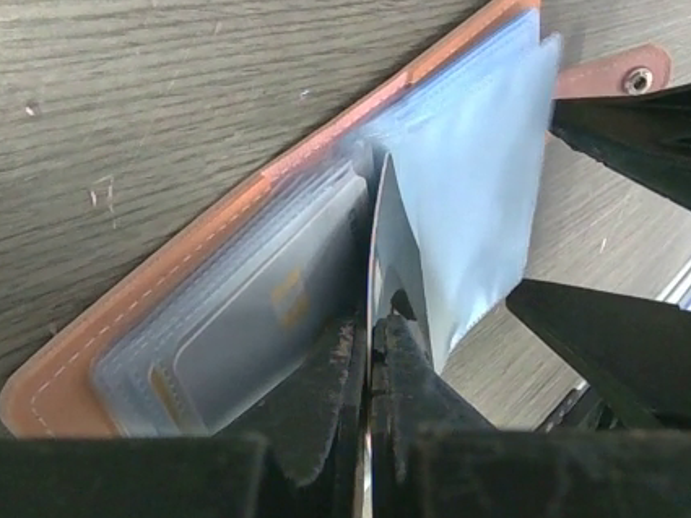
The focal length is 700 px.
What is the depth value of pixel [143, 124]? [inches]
4.3 in
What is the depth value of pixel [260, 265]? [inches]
5.1 in
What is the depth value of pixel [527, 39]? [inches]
7.0 in
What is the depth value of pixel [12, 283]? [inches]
4.0 in
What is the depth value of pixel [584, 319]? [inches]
9.3 in
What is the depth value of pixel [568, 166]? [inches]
10.2 in
